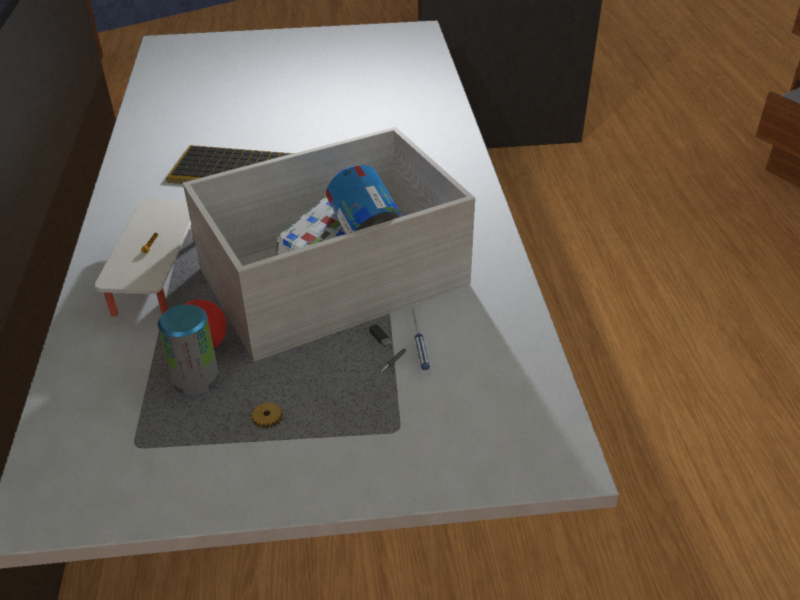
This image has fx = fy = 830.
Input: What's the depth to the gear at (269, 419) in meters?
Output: 1.14
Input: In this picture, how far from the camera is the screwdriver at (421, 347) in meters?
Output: 1.24
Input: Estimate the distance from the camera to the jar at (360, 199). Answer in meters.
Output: 1.23
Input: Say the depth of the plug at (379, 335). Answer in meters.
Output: 1.27
